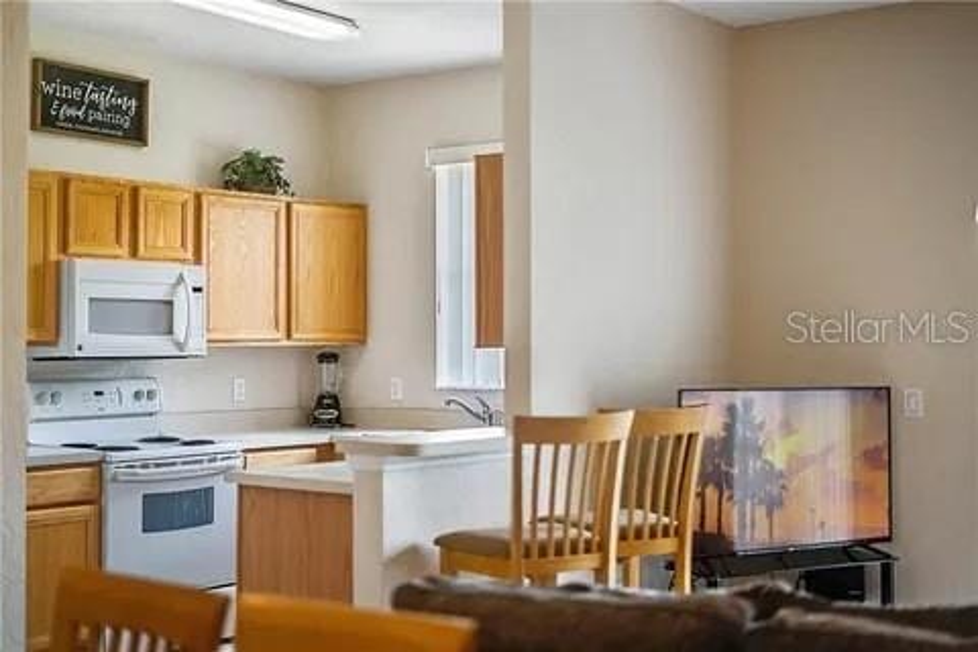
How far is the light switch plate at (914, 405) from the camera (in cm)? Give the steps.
Endpoints: (913, 388), (913, 418)
Real size: about 12.2 cm
Size in the image = 418 - 388 = 30 px
Focal length: about 1310 px
Depth = focal length * real size / size in the image = 1310 * 12.2 / 30 = 532.7 cm
